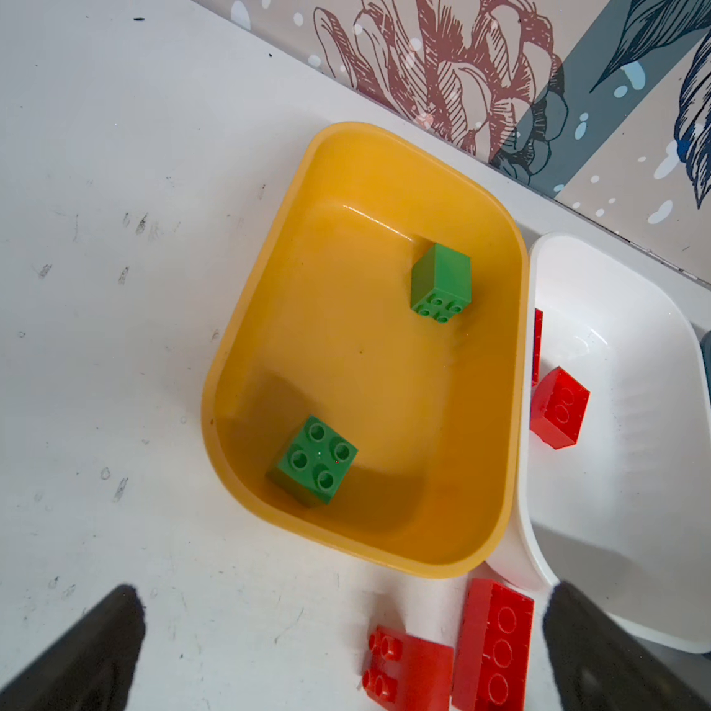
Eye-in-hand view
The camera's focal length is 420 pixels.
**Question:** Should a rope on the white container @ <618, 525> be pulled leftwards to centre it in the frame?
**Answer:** yes

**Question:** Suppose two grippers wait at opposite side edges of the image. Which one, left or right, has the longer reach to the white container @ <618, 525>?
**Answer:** left

